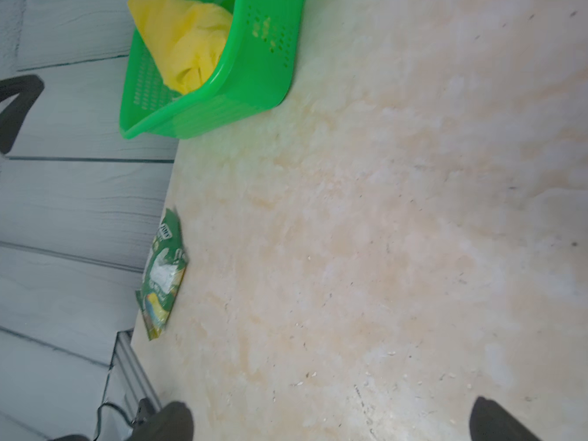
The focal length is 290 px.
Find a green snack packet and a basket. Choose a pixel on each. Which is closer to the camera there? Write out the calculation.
Green snack packet: at (161, 272), depth ≈ 48.5 cm
Basket: at (264, 50), depth ≈ 30.9 cm
Comparison: 30.9 < 48.5
Closer: basket
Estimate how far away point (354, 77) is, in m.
0.29
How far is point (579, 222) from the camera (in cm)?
16.5
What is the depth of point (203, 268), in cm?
44.5
